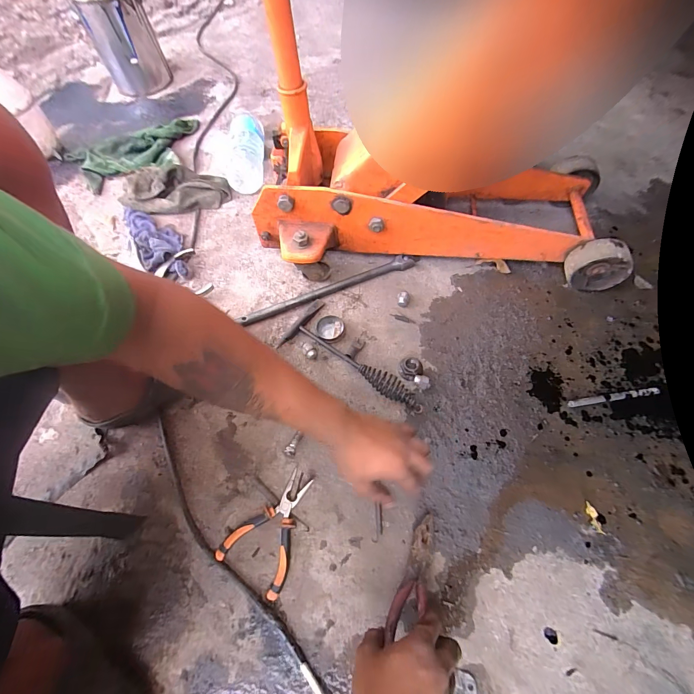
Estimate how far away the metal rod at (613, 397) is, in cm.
52.9
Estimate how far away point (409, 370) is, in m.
0.544
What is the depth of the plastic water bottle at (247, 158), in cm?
79.7
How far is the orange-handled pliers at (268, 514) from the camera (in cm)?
45.3
